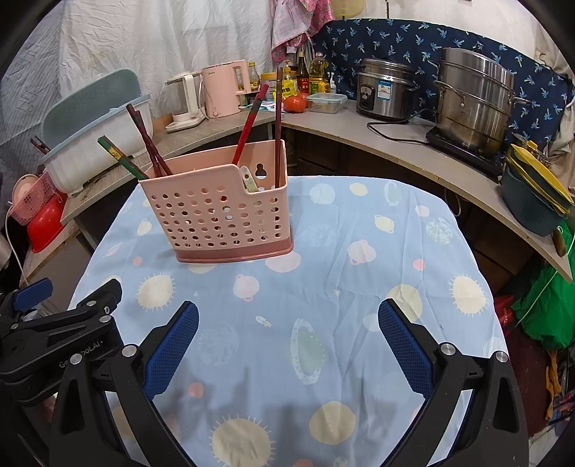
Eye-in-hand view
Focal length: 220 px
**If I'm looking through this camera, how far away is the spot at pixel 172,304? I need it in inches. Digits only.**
10.5

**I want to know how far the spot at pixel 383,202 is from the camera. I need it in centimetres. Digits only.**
37.6

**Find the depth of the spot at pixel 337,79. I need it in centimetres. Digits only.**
106.5

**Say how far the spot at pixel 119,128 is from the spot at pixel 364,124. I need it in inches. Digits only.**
32.1

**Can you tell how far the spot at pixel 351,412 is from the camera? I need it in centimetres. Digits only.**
16.6

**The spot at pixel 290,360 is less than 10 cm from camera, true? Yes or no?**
No.

